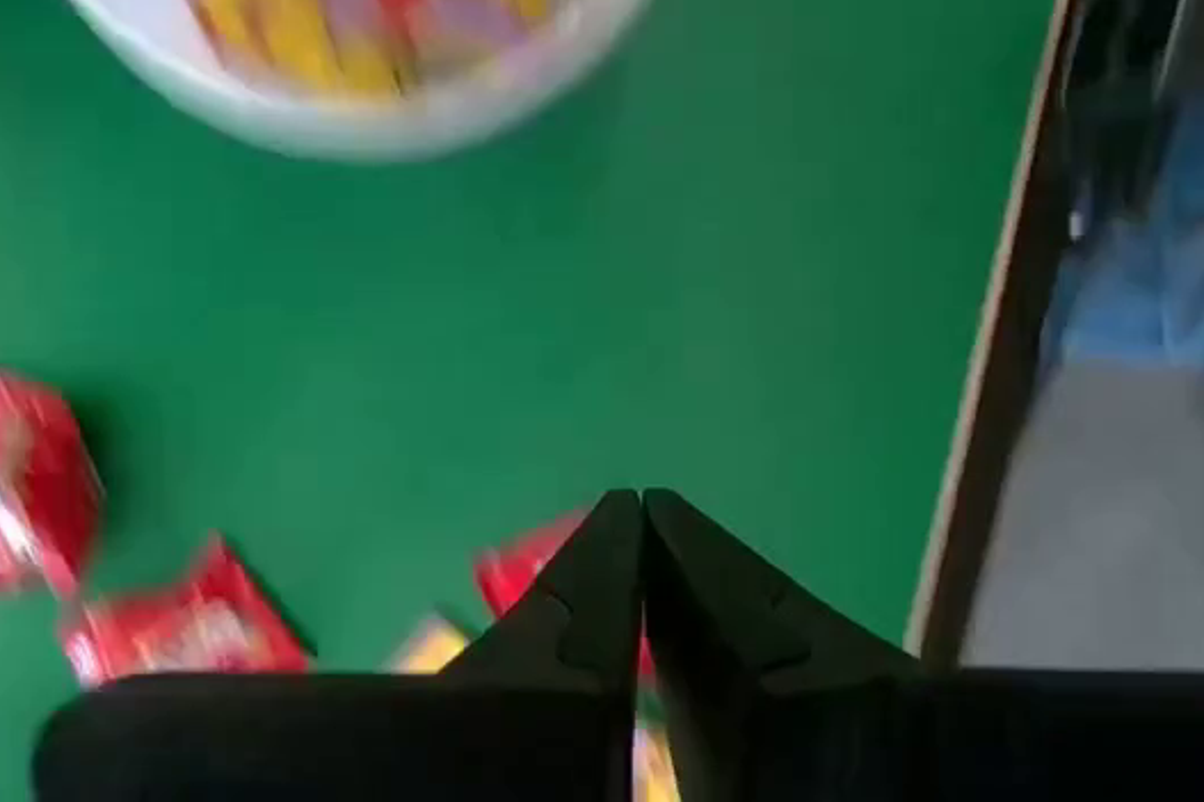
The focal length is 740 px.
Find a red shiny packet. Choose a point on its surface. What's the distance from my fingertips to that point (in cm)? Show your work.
Where the fingertips would meet: at (647, 526), depth ≈ 11.0 cm
Red shiny packet: at (21, 460), depth ≈ 26.9 cm
Ahead = object depth - fingertip depth = 26.9 - 11.0 = 15.9 cm
Right of the fingertips ≈ -21.5 cm
Down from the fingertips ≈ 0.4 cm
Distance = sqrt(ahead^2 + right^2 + down^2) = sqrt(15.9^2 + (-21.5)^2 + 0.4^2) = 26.7 cm
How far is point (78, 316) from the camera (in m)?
0.28
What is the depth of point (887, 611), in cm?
31.8
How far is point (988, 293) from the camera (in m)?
0.29
